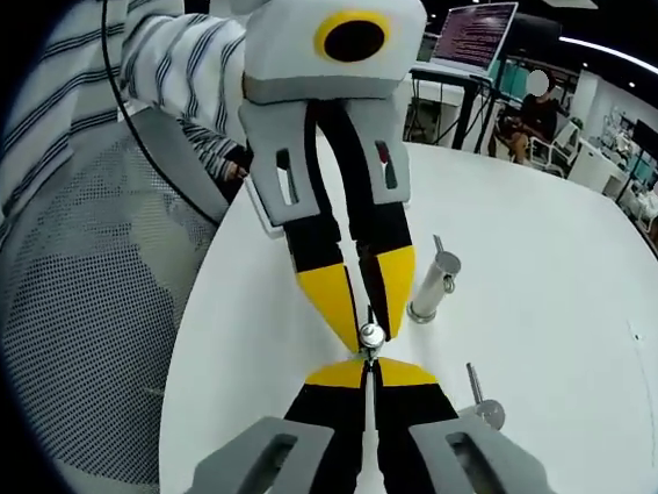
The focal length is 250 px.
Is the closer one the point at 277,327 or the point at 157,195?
the point at 277,327

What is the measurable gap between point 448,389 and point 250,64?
22.3 centimetres

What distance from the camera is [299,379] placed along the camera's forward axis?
15.4 centimetres

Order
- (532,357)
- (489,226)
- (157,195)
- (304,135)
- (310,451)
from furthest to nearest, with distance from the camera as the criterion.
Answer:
(489,226) → (157,195) → (532,357) → (304,135) → (310,451)

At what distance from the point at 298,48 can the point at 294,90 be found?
2.4 centimetres

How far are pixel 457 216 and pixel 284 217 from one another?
26.1 cm

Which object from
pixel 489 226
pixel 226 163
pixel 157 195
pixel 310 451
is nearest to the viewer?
pixel 310 451

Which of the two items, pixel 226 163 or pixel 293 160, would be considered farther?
pixel 226 163

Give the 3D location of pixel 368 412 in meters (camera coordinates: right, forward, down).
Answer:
(0.023, 0.137, 0.110)

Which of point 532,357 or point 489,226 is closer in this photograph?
point 532,357

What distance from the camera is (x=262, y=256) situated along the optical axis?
23.7 centimetres

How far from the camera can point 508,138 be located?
1533mm

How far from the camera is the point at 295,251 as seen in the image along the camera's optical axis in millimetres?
102

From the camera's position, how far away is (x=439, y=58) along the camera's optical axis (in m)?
0.537

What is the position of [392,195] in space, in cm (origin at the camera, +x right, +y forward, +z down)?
(3.0, 11.4, -2.5)

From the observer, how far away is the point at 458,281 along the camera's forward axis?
21.3 centimetres

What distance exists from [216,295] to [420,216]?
0.787 ft

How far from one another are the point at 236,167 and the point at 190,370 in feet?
2.401

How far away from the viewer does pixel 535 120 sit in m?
1.312

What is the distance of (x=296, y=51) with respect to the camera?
0.227 feet

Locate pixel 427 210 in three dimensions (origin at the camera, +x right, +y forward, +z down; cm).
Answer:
(12.3, 29.0, -4.6)

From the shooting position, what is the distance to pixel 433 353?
0.164m

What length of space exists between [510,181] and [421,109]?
73.04 inches
